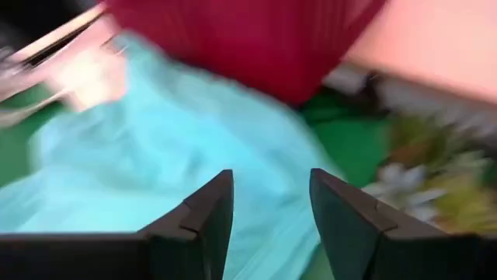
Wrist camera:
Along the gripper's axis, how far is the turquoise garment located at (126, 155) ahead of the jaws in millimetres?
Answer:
214mm
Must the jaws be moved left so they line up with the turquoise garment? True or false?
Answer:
true
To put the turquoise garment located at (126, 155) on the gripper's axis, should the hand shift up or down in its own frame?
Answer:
down
